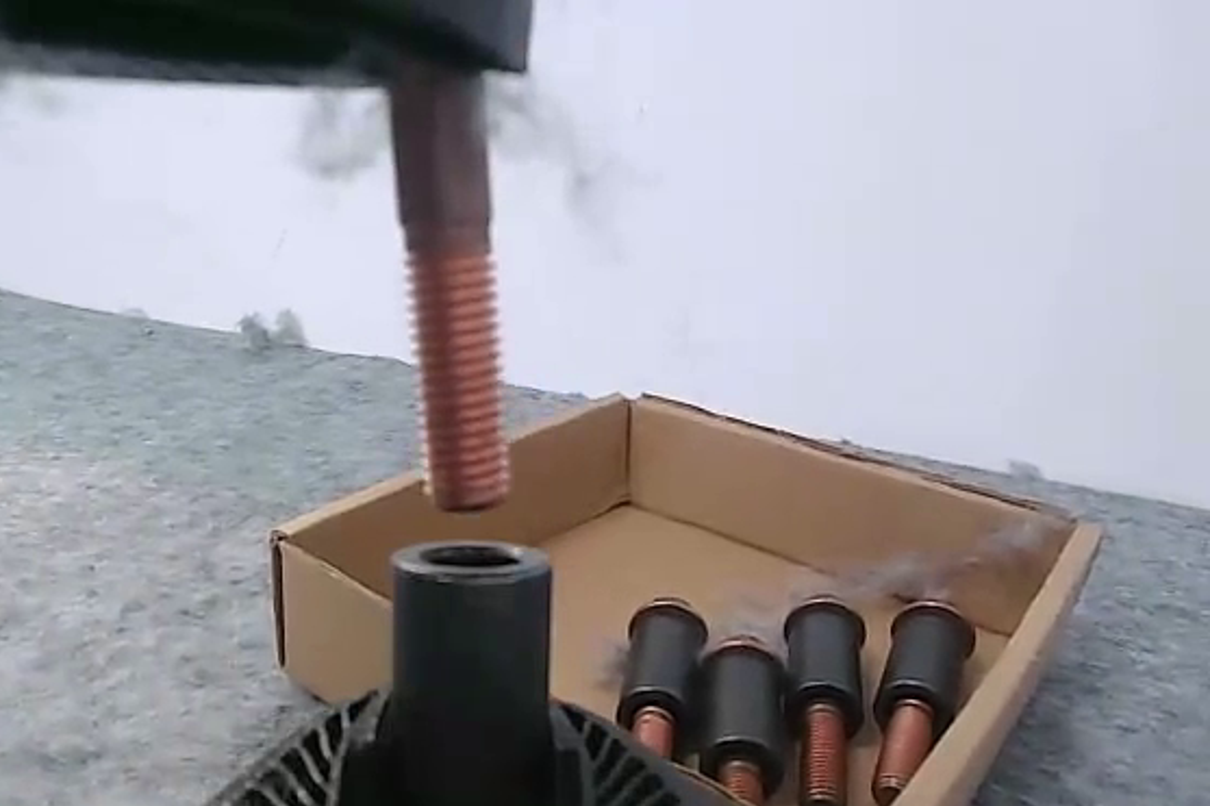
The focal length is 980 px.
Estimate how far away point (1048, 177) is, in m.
0.348
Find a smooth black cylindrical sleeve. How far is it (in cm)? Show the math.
Position in the image: (468, 668)
Endpoints: (387, 708), (548, 708)
Apparent size = 548 − 387 = 161 px
Physical size ≈ 1.9 cm
Distance from the camera = focal length × physical size / apparent size = 980 × 1.9 / 161 = 11.6 cm
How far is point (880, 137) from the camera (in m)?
0.366
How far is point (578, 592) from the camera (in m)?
0.296
